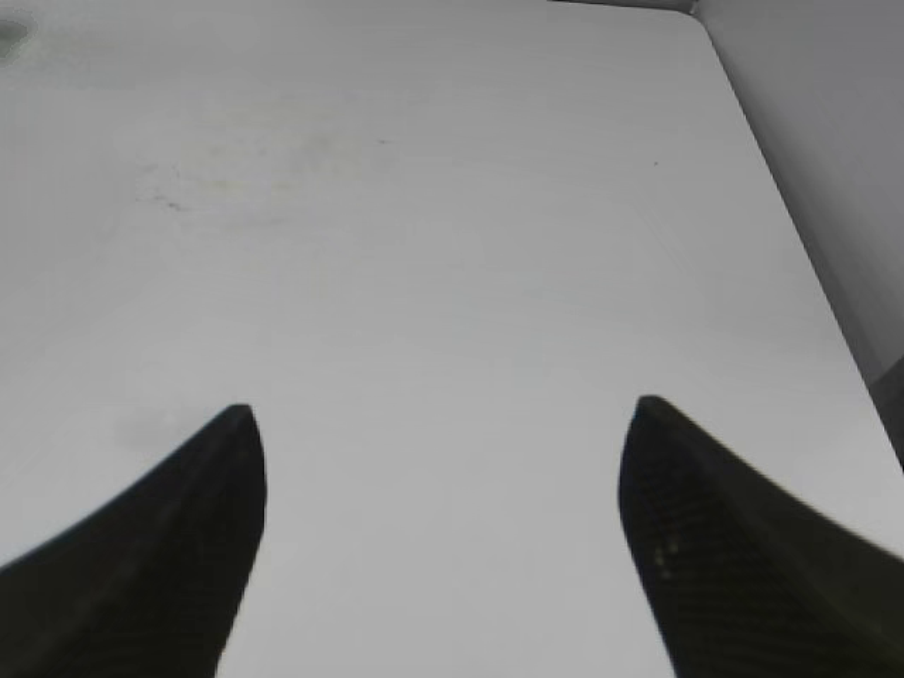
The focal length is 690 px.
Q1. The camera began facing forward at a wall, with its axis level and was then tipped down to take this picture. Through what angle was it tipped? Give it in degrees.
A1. 54°

